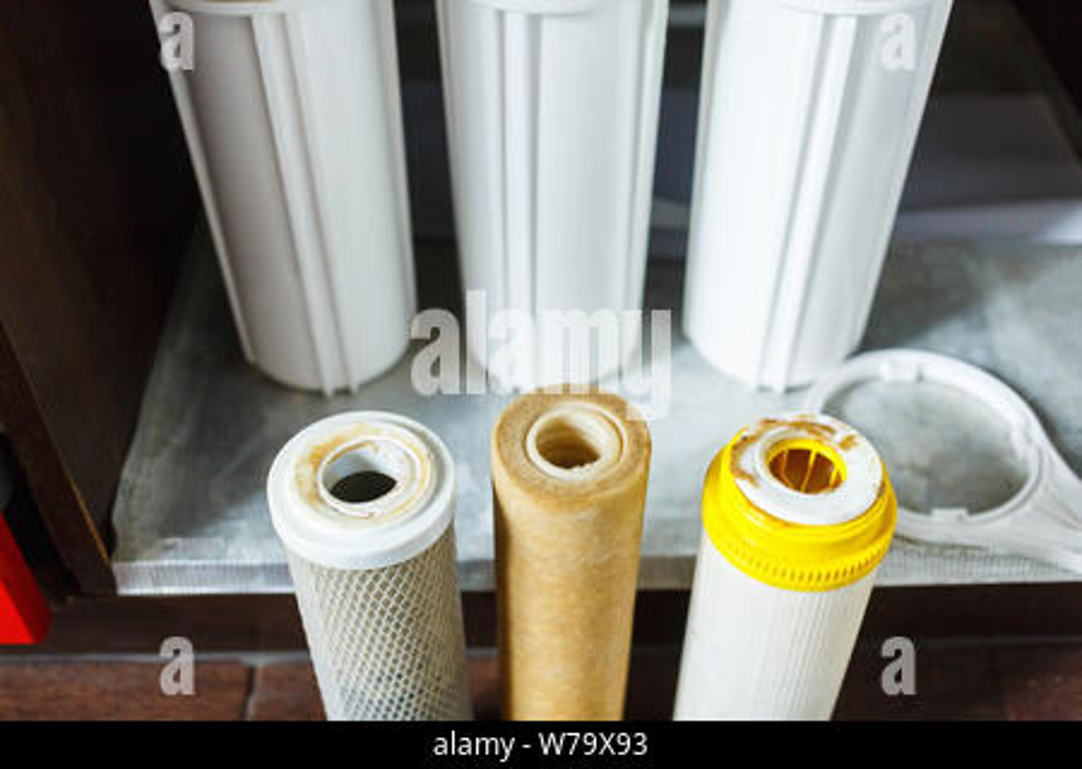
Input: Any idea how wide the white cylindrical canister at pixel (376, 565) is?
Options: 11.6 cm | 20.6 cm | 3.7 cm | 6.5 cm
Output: 6.5 cm
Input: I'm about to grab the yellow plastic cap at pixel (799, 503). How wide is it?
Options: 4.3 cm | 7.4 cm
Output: 7.4 cm
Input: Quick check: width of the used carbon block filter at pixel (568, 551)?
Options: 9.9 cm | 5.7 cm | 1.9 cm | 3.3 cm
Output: 5.7 cm
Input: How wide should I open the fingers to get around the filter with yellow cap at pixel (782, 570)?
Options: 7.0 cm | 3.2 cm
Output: 7.0 cm
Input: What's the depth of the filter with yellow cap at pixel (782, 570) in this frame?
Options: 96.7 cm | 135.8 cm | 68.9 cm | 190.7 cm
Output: 68.9 cm
